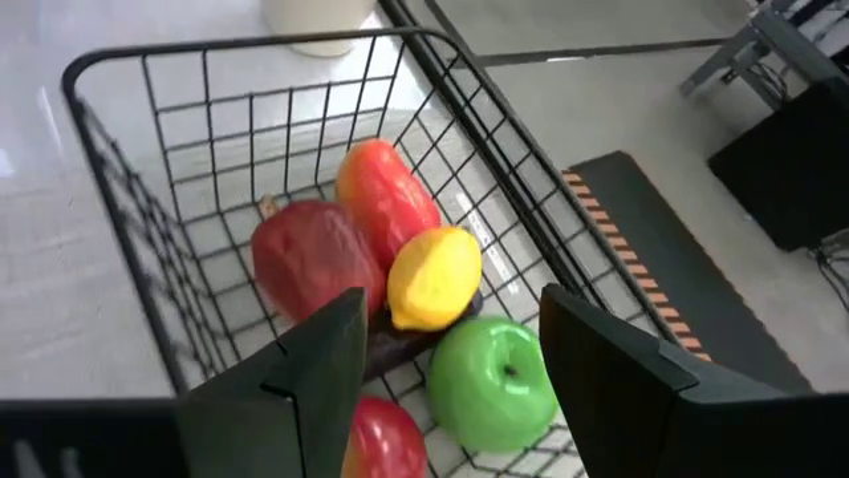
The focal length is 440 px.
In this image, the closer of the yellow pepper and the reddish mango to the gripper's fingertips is the yellow pepper.
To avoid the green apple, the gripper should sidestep left.
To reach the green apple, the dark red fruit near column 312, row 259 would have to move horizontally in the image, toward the right.
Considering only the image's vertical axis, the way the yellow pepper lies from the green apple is up.
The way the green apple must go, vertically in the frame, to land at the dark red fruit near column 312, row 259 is up.
